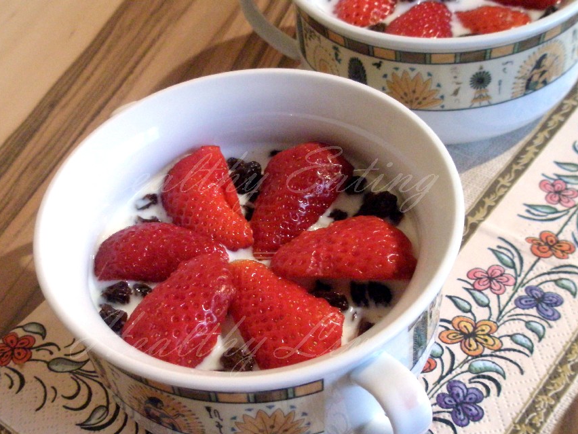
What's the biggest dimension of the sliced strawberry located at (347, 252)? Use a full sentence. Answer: The length of the sliced strawberry located at (347, 252) is about 40mm.
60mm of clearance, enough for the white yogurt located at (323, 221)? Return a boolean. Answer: false
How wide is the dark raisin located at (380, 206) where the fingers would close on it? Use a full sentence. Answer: A grasp on the dark raisin located at (380, 206) requires a jaw opening of about 8mm.
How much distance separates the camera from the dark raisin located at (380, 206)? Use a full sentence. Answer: The camera's distance to the dark raisin located at (380, 206) comes out to 298mm.
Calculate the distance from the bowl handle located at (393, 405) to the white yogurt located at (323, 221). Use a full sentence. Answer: The actual distance between the bowl handle located at (393, 405) and the white yogurt located at (323, 221) is close to 87mm.
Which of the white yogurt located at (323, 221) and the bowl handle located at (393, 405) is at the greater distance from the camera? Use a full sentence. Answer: Of the white yogurt located at (323, 221) and the bowl handle located at (393, 405), the one farther from the camera is the white yogurt.
